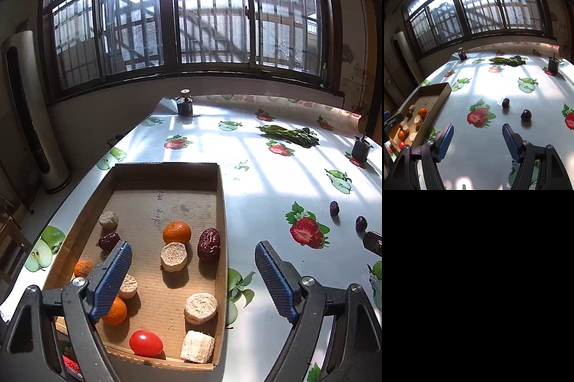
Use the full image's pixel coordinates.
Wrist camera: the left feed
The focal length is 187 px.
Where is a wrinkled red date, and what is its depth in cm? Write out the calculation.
Pixel: (209, 244)
Edge pixels: (197, 245), (220, 245)
Span in the image = 220 - 197 = 23 px
Real span ≈ 2.6 cm
Distance from the camera = focal length · real span / span in the image = 187 · 2.6 / 23 = 21.1 cm
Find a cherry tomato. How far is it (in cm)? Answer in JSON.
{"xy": [146, 343], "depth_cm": 12.3}
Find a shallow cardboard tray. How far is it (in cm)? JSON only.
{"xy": [221, 200], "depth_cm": 25.9}
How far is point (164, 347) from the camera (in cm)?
13.7
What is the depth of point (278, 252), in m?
0.220
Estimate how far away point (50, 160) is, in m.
1.400
